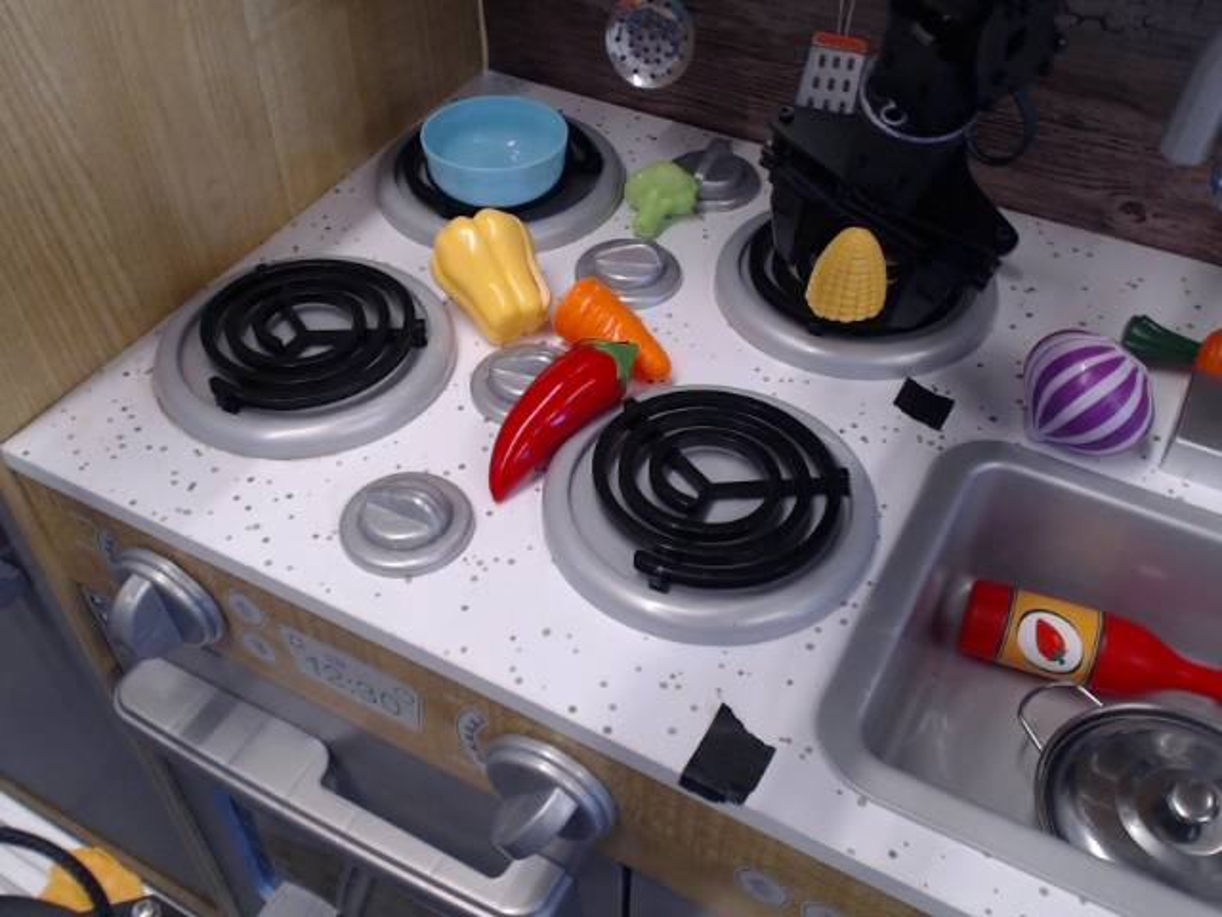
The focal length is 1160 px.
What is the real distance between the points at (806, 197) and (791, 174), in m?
0.011
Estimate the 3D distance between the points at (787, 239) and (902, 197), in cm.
6.9
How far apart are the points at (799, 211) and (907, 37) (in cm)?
10.7
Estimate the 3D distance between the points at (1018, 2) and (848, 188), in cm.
13.2
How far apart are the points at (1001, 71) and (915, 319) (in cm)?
13.2
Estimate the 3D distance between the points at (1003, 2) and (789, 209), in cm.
14.7
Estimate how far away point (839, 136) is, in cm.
43.1
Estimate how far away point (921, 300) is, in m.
0.452
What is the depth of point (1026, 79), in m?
0.368
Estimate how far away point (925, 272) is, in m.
0.435
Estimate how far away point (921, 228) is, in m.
0.438
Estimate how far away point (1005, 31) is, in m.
0.326
